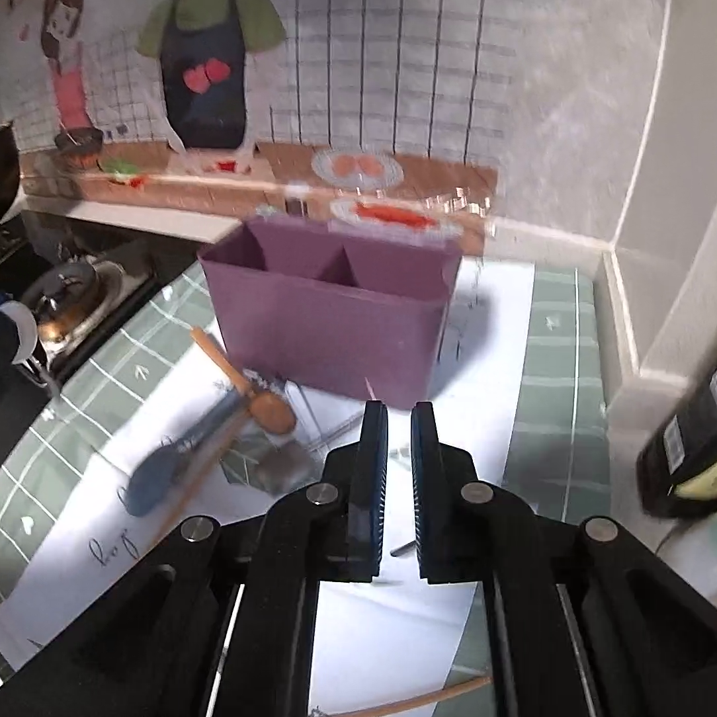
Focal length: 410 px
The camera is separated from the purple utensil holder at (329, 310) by 266 mm.
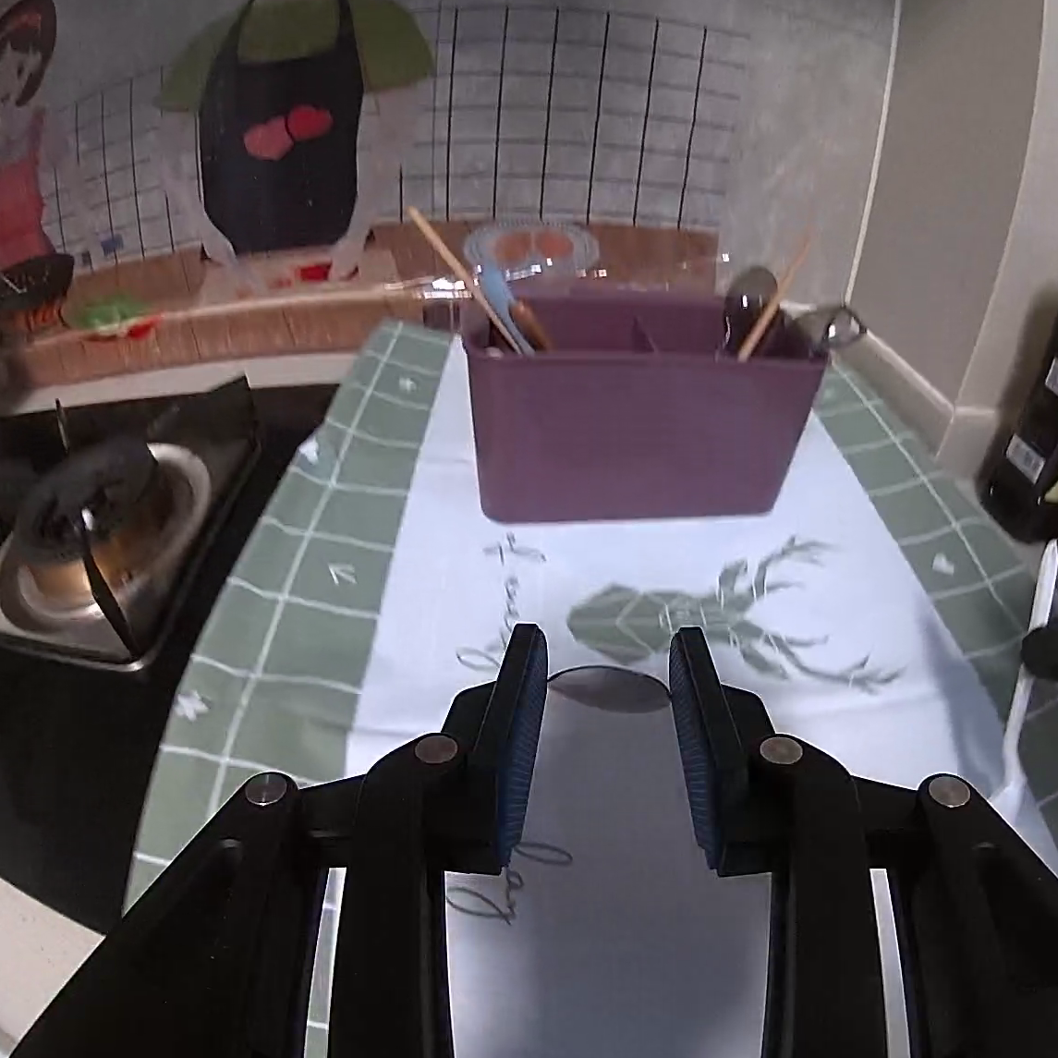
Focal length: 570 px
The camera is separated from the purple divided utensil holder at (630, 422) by 287 mm.
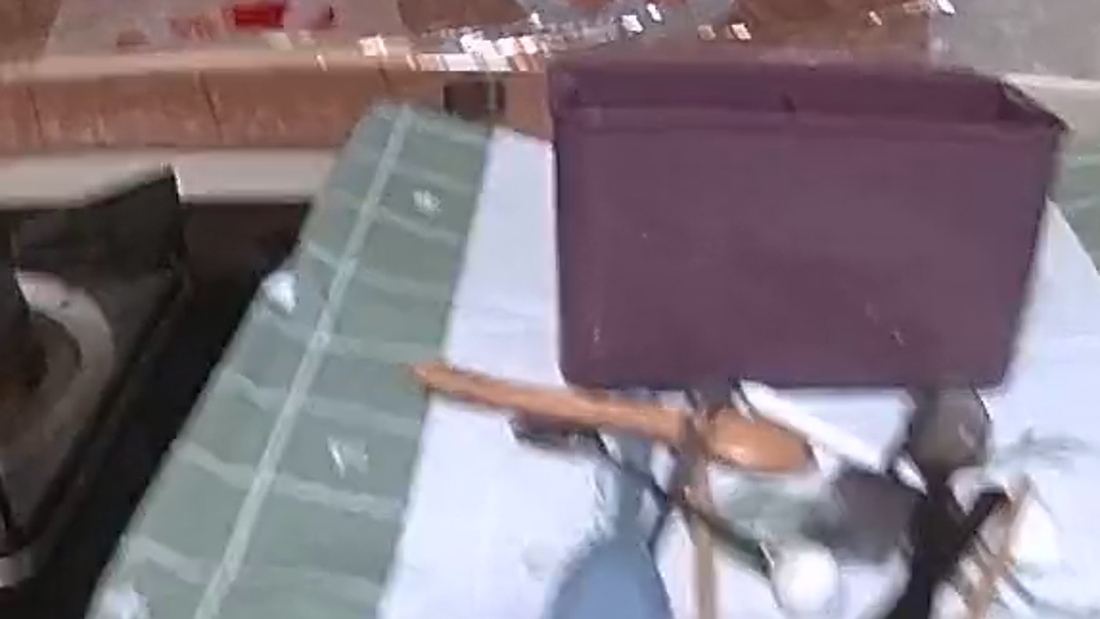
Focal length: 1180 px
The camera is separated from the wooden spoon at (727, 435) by 413 mm.
